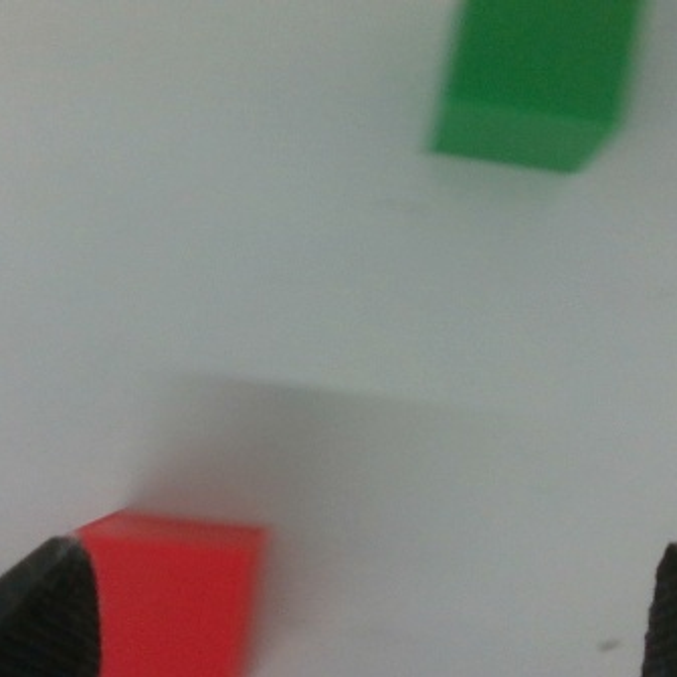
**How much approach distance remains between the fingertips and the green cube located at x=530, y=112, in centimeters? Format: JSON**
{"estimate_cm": 15.6}

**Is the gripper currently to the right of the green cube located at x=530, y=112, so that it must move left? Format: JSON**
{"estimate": false}

